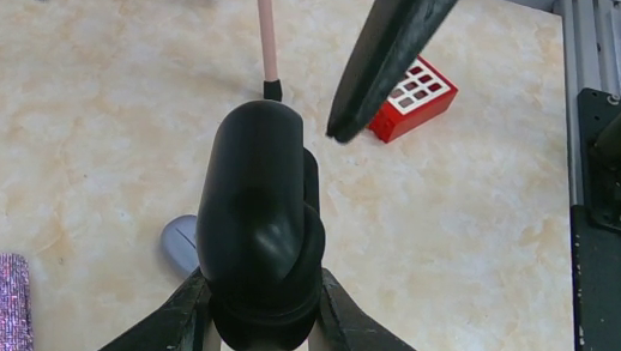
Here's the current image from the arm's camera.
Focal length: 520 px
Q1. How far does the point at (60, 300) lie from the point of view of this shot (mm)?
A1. 390 mm

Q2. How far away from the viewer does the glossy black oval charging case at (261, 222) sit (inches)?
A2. 4.1 in

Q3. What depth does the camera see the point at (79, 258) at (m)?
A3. 0.414 m

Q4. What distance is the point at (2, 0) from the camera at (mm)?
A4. 576 mm

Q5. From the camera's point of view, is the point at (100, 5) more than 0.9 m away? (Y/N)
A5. N

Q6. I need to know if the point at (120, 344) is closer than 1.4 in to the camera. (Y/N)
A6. N

